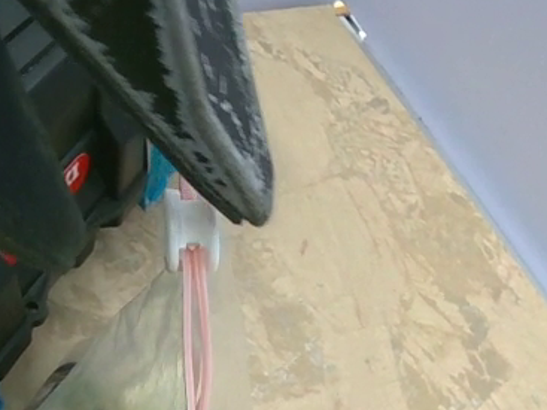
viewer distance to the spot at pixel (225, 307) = 47.4 cm
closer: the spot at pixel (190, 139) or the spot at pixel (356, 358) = The spot at pixel (190, 139)
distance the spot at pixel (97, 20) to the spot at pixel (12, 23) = 24.7 cm
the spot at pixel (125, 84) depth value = 8.0 cm
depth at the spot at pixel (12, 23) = 28.9 cm
